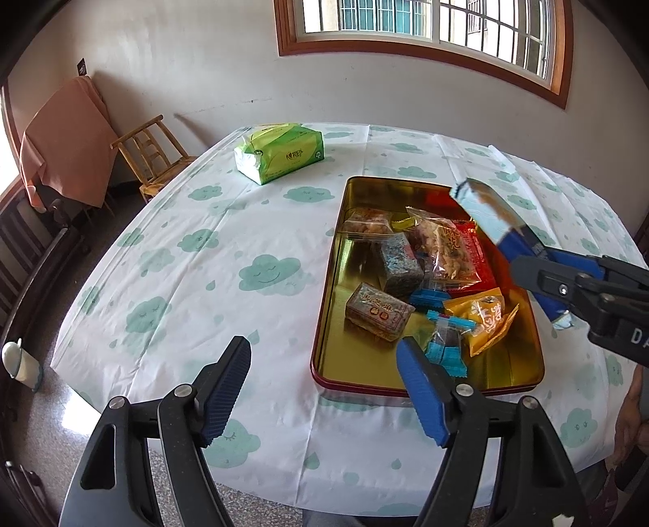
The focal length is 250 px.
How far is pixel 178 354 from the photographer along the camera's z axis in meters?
0.199

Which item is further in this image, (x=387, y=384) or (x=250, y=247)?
(x=250, y=247)

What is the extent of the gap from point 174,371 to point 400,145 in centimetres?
55.0

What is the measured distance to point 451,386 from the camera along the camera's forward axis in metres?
0.074

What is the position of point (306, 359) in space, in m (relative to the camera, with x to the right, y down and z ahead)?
(-0.014, 0.069, 0.197)

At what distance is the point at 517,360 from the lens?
16.0 centimetres

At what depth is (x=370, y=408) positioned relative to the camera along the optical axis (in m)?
0.168

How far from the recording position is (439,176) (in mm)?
380

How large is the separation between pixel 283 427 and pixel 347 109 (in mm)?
1323

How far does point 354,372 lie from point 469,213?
0.145 meters

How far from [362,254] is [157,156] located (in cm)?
160.9

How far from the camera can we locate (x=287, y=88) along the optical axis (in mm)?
1023

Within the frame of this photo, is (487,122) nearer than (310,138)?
No

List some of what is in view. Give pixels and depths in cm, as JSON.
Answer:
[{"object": "tin", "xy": [325, 308], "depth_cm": 17.7}, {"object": "brown box", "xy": [379, 311], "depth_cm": 19.3}, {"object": "table", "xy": [170, 260], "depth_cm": 28.0}, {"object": "grey block", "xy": [400, 266], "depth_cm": 21.7}, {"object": "chair", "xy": [152, 156], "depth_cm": 114.6}, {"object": "green tissue pack", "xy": [280, 152], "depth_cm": 36.0}]

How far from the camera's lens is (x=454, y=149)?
0.466 meters

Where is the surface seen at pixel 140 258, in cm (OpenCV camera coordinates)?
(-26.1, -2.4, 28.7)

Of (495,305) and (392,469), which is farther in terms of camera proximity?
(495,305)

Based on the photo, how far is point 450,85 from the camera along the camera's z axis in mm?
821
